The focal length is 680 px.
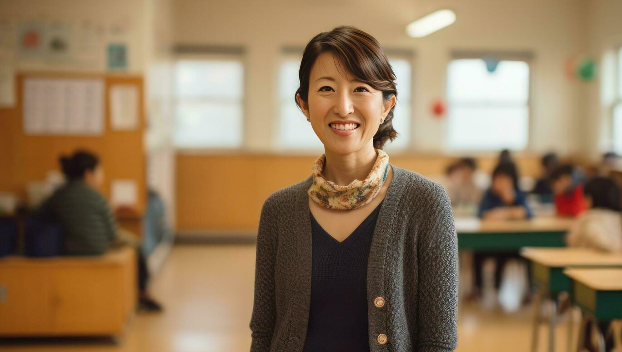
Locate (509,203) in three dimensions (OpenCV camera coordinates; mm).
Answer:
(1644, 227, 5621)

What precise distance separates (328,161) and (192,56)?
7.54m

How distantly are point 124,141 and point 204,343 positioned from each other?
1.80 m

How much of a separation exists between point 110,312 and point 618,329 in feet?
11.8

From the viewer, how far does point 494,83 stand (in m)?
8.98

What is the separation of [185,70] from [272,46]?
3.78ft

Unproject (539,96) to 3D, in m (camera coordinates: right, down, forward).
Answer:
(3.02, -1.06, 8.93)

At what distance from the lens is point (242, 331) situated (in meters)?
4.93

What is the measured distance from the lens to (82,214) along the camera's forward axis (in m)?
4.64

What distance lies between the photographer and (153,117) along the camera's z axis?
21.7 feet

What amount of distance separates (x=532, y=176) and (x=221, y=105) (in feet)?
13.6

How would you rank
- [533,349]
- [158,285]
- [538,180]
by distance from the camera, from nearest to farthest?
[533,349], [158,285], [538,180]

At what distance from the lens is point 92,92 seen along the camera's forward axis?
5.42m

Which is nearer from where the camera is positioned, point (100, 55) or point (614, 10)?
point (100, 55)

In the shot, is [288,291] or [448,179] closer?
[288,291]

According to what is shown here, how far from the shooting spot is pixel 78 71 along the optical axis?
559 cm

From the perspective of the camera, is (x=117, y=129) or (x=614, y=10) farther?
(x=614, y=10)

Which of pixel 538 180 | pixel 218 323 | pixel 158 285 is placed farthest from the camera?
pixel 538 180

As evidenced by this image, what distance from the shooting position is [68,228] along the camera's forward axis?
4689mm

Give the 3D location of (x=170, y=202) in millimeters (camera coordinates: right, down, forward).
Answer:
(-1675, 314, 8207)

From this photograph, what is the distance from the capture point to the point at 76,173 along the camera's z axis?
4.66 metres

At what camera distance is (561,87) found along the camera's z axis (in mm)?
8941

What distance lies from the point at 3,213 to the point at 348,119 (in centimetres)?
456
